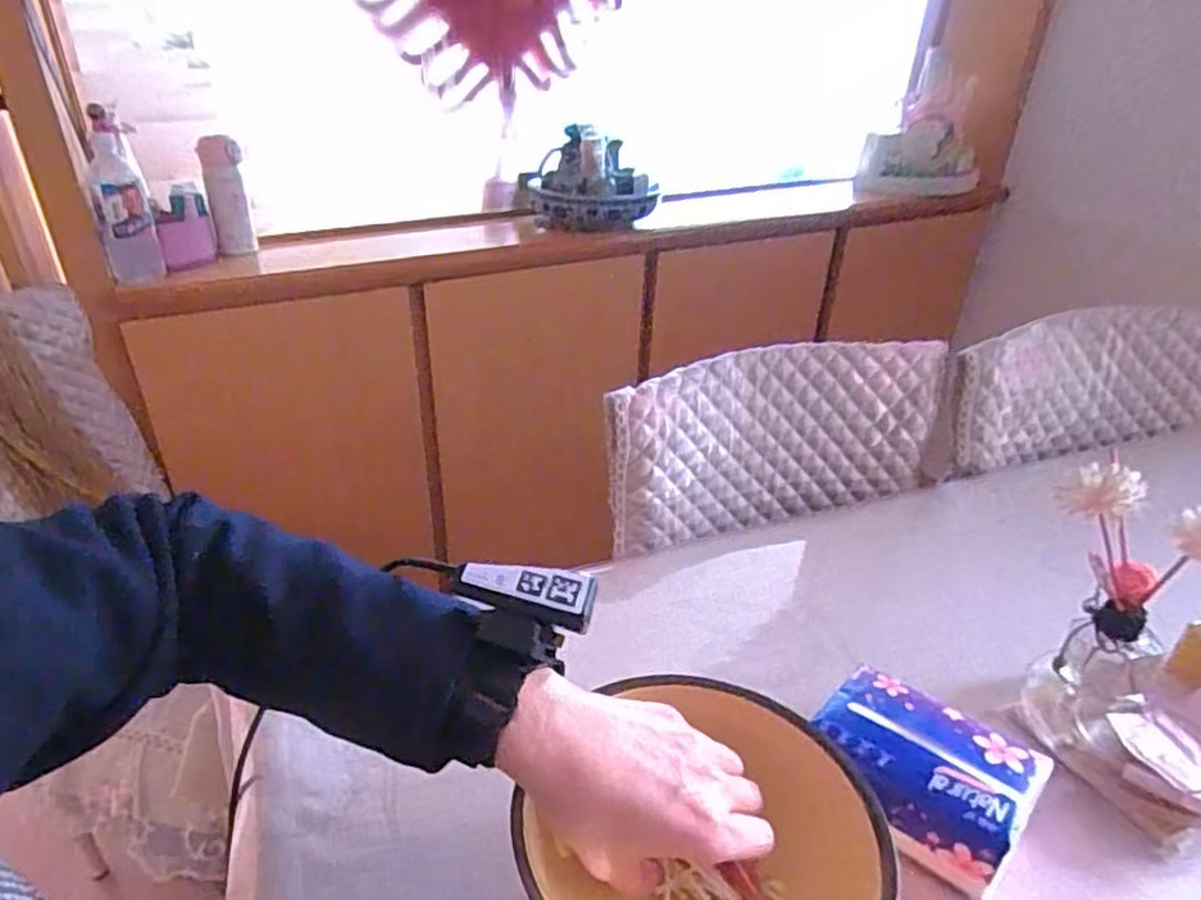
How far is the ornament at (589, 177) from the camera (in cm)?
140.6
